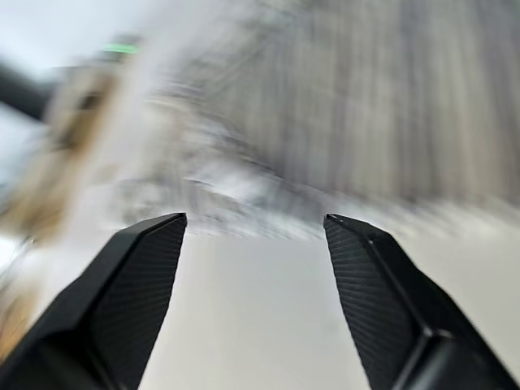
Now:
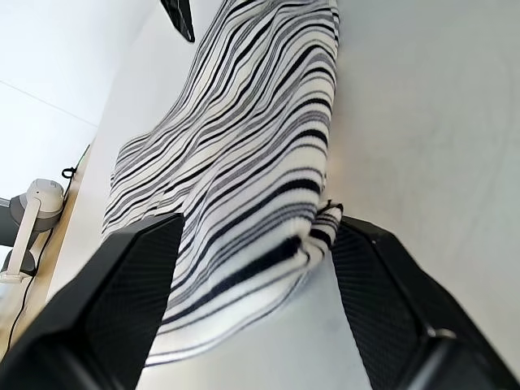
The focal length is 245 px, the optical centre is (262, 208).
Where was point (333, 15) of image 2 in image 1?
out of view
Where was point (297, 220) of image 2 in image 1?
moved
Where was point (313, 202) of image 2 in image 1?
moved
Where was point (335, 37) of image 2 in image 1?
out of view
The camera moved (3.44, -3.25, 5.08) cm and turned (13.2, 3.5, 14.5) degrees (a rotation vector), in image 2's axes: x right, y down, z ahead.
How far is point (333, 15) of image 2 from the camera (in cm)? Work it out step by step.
Same point in image 1: out of view, so can't triangulate
Estimated depth ~ 13.3 cm
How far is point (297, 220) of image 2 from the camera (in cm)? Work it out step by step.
Same point in image 1: it moved, so can't triangulate
Estimated depth ~ 8.2 cm
